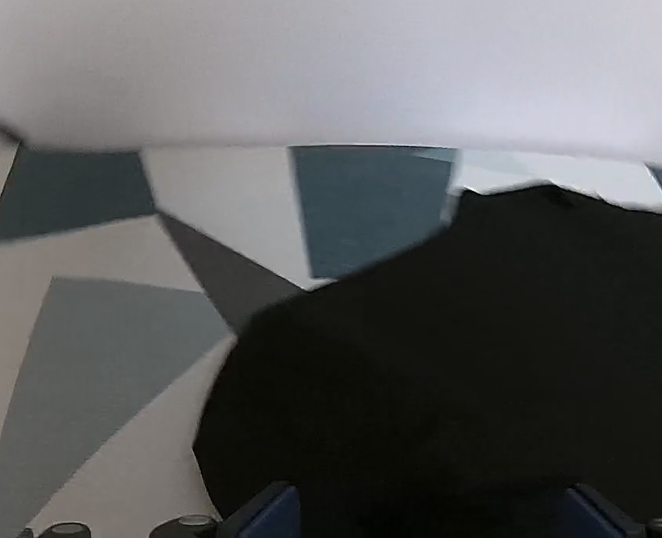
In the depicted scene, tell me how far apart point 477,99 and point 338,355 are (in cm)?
21.0

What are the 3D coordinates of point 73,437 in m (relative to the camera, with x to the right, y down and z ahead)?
(-0.114, 0.067, 0.225)

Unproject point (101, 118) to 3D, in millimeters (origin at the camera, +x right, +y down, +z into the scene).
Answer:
(-149, -99, 344)

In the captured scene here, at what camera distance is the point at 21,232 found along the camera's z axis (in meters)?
0.304

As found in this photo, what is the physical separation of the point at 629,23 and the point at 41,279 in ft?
1.269

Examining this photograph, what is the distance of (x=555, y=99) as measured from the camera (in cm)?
36.6

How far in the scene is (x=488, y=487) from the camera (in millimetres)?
209

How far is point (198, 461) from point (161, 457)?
0.69 inches

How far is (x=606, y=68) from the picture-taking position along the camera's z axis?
0.349 metres

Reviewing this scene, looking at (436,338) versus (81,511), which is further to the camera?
(436,338)

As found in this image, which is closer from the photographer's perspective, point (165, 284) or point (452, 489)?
point (452, 489)

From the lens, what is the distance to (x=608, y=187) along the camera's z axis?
36.9 cm

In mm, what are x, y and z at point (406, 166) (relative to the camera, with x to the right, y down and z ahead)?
(46, -65, 359)

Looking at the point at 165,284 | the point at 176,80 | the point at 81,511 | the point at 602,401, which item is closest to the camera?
the point at 81,511

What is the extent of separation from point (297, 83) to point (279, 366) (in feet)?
0.612

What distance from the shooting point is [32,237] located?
30.2 cm

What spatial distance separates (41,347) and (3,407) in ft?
0.114

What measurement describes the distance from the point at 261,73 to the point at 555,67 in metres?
0.188

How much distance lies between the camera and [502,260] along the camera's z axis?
11.78 inches

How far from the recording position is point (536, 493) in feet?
0.681

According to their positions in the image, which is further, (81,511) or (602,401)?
(602,401)

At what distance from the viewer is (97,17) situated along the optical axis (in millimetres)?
297

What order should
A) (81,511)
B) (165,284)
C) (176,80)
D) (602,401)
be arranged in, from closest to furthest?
(81,511) < (602,401) < (165,284) < (176,80)
